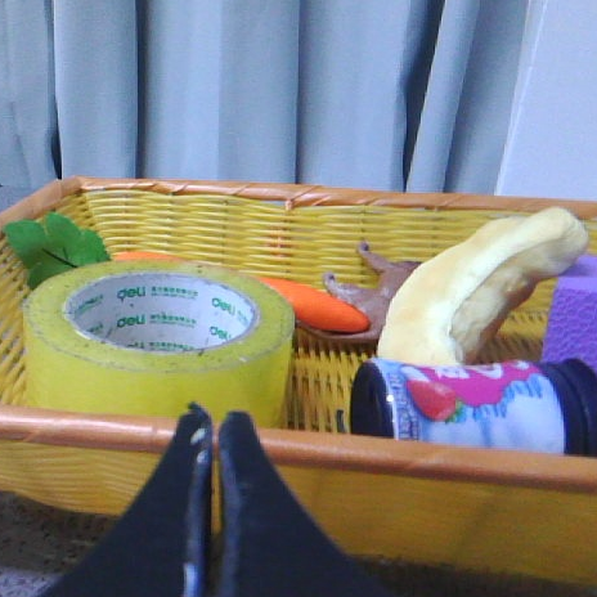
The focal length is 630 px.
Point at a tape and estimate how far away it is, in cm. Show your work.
Position in the image: (110, 359)
Endpoints: (25, 328), (291, 349)
Size in pixels = √((291 - 25)² + (349 - 328)²) = 267 px
True size ≈ 10.1 cm
Distance from the camera = focal length × true size / size in pixels = 630 × 10.1 / 267 = 23.8 cm
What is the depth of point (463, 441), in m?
0.213
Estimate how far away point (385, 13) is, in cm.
55.6
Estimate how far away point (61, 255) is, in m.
0.347
